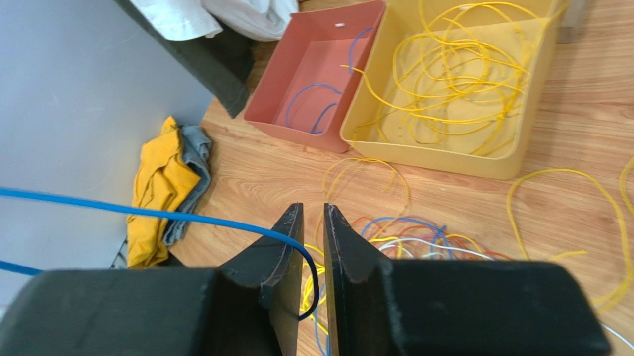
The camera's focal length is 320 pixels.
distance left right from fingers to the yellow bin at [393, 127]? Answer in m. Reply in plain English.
Centering the tool tip on the yellow bin at [393, 127] calls for a sideways translation of 0.102m to the right.
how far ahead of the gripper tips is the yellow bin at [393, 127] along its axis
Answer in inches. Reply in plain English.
In the pointing direction, the distance still to close between the jaws and the yellow bin at [393, 127] is 8.9in.
